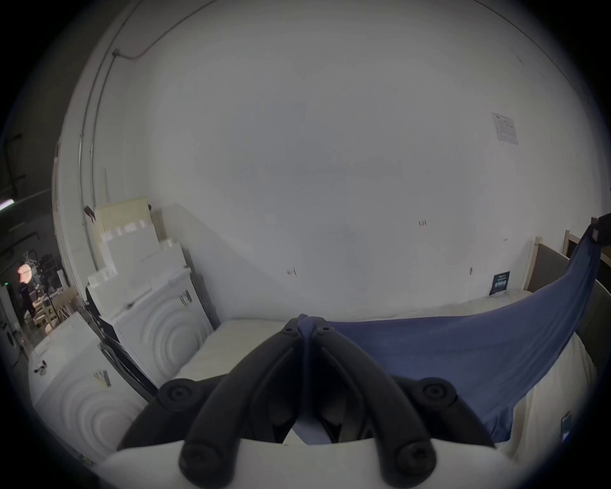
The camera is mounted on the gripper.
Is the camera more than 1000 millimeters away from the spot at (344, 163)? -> no
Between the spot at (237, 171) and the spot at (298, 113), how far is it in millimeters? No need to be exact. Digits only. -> 393
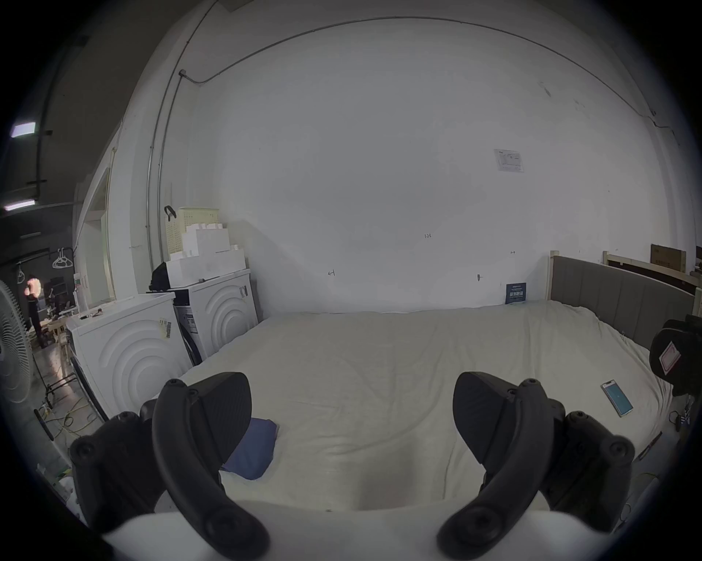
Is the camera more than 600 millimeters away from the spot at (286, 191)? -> yes
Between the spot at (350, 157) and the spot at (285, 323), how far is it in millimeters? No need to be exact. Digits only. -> 1140
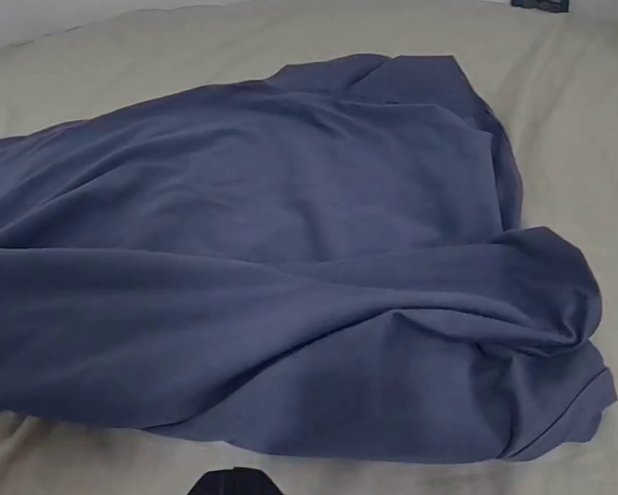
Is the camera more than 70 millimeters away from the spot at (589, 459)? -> yes
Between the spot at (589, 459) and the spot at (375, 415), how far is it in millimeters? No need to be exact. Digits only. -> 117
